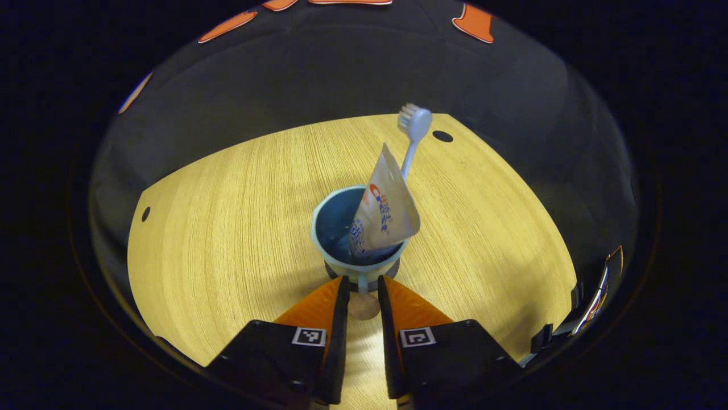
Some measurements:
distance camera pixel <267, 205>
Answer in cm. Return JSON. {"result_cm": 27.4}
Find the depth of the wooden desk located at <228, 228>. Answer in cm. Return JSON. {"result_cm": 24.6}
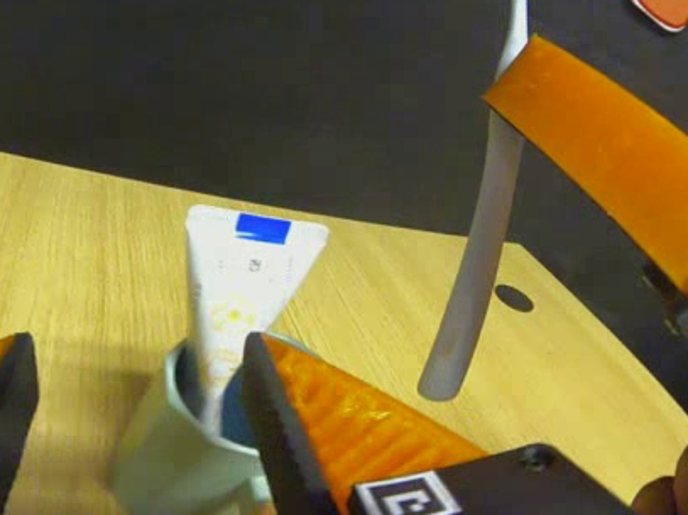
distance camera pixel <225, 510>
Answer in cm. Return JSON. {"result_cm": 23.9}
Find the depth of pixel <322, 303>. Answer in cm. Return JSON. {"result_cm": 52.4}
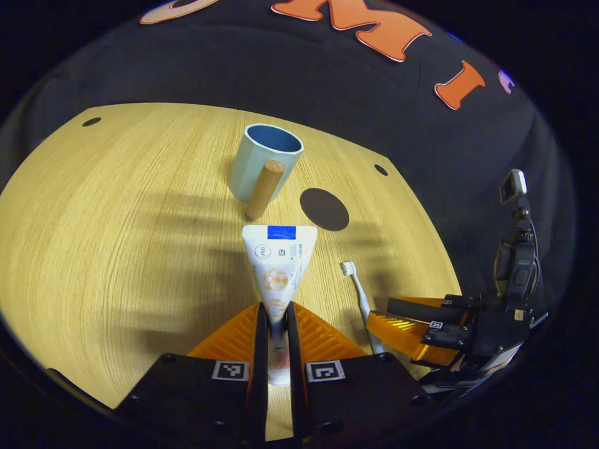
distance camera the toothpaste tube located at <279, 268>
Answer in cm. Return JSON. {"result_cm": 12.4}
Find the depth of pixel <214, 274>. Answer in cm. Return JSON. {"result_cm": 20.2}
